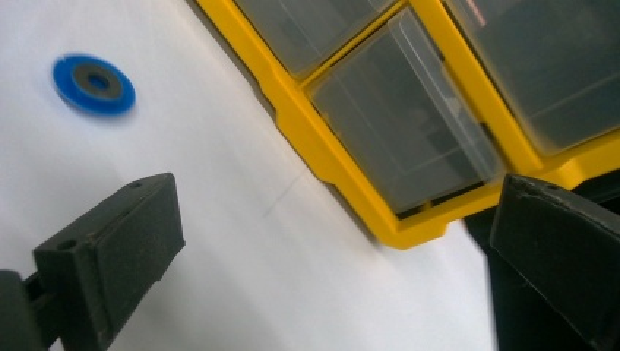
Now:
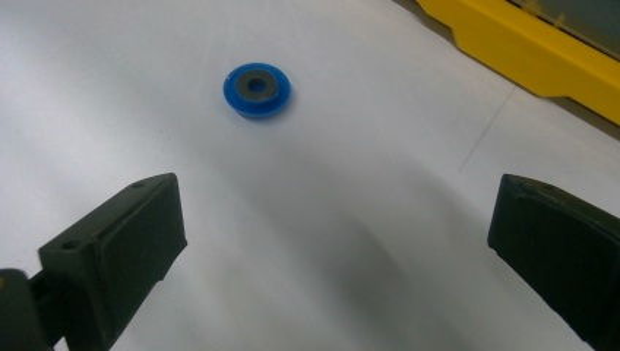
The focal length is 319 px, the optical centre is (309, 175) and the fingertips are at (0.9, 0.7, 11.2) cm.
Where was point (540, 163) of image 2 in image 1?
[313, 225]
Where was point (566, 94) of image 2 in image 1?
[334, 183]
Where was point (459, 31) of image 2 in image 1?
[281, 114]
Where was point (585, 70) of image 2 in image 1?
[346, 170]
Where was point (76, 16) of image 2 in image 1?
out of view
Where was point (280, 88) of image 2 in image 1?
[124, 95]
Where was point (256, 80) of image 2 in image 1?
[98, 77]
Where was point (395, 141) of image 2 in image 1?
[220, 180]
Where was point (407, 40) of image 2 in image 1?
[243, 103]
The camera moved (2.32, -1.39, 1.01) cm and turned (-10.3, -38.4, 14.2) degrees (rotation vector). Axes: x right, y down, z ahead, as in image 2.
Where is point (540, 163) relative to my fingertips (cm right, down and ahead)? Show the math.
Same point in image 1: (313, 225)
Lens distortion: small
Corrected for the turn = (313, 225) rotated by (10.3, 38.4, -14.2) degrees = (574, 136)
Parallax in x = 574 - 540 = 34 px
Pixels from centre = 574 - 309 = 265 px
Depth = (focal length × move right - pixels from centre × move ahead) / parallax = (319 × 2.32 - 265 × 1.01) / 34 = (740.08 - 267.65) / 34 = 472.43 / 34 = 13.9 cm
Right of the camera = (x - centre x) × depth / focal length = (540 - 309) × 13.9 / 319 = 10.1 cm
Down from the camera = (y - centre y) × depth / focal length = (163 - 175) × 13.9 / 319 = -0.5 cm
From the fingertips = (right, down, depth) - fingertips = (10.1, -0.5, 13.9) - (0.9, 0.7, 11.2) = (9.2, -1.2, 2.7) cm
Is that point where the fingertips would close? no
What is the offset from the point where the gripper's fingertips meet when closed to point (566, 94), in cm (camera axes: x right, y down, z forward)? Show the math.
Same point in image 1: (334, 183)
Lens distortion: small, but there's too little parallax to triangulate reliably
Estimated depth ≈ 15.2 cm
Right of the camera ≈ 12.4 cm
Down from the camera ≈ -3.9 cm
From the fingertips = (right, down, depth) - fingertips = (12.4, -3.9, 15.2) - (0.9, 0.7, 11.2) = (11.5, -4.6, 4.0) cm
Is that point where the fingertips would close? no
